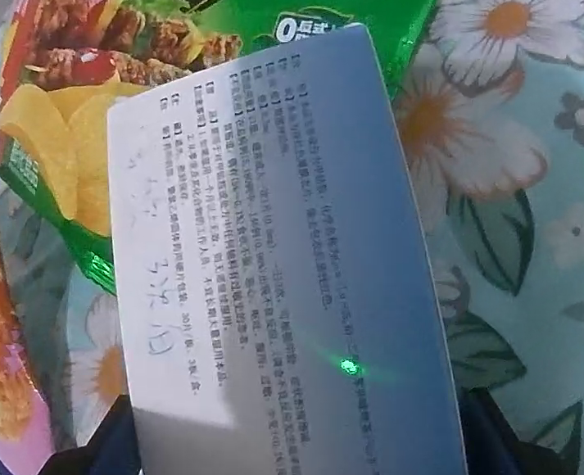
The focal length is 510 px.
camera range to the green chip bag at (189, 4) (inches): 6.1
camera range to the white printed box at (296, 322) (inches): 3.9
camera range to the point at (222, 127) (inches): 4.4
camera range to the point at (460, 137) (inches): 5.8
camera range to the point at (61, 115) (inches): 6.0
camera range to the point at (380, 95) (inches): 4.1
